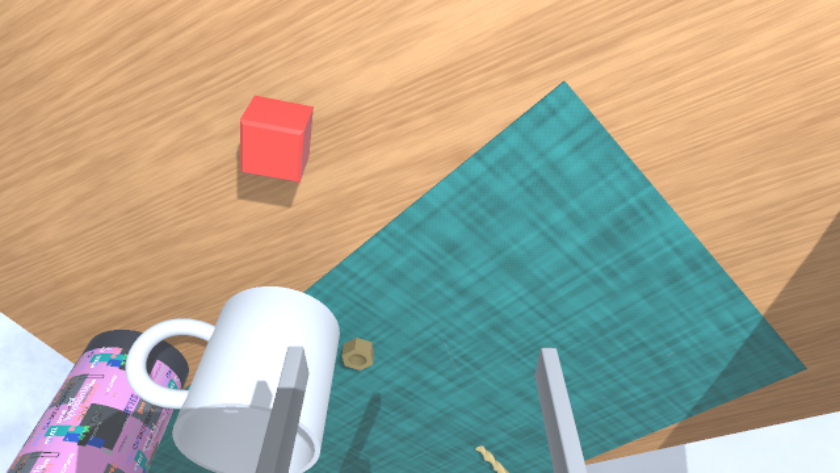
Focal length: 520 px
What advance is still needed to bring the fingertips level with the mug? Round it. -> 7 centimetres
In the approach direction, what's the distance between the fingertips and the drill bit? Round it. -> 13 centimetres
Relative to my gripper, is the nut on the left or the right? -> left
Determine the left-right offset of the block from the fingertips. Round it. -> left 6 centimetres
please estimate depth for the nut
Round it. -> 34 centimetres
